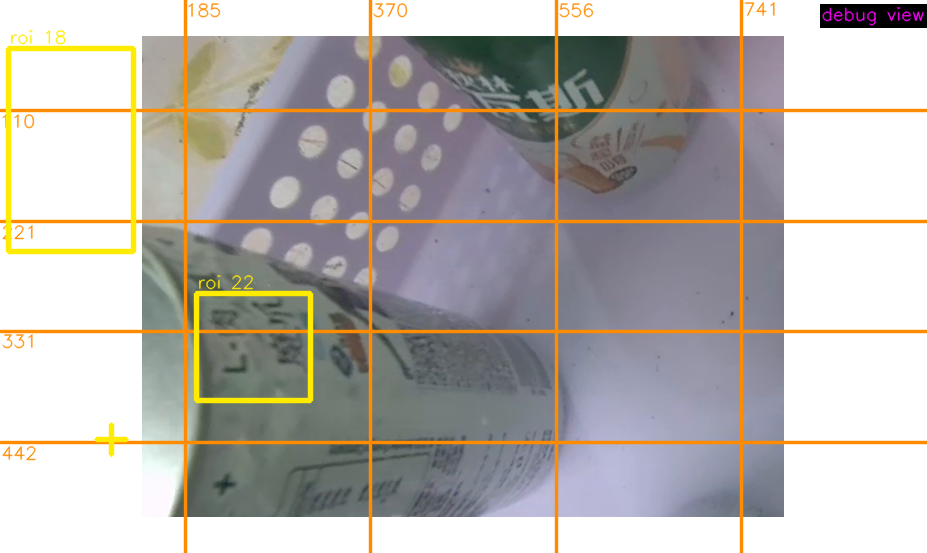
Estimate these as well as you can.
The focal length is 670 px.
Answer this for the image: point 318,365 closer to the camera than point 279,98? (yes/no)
yes
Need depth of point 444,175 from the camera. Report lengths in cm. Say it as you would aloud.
twenty-five centimetres
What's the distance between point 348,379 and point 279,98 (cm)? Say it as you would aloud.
nine centimetres
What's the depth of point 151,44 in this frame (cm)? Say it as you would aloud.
thirty-four centimetres
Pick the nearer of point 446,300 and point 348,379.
point 348,379
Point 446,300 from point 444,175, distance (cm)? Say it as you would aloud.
four centimetres
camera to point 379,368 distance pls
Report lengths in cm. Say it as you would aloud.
thirteen centimetres
